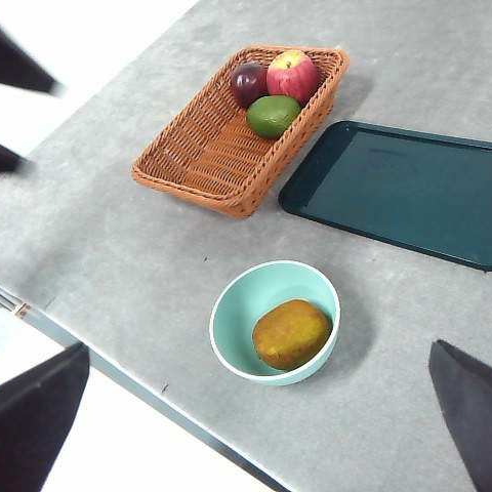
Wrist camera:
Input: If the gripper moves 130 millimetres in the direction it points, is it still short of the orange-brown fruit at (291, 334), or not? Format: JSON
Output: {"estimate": true}
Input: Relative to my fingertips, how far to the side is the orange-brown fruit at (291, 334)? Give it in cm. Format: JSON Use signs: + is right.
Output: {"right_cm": 2.8}
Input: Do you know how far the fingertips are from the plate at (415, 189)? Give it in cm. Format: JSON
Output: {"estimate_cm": 43.8}
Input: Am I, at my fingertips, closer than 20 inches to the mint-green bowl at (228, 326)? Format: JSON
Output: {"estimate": true}
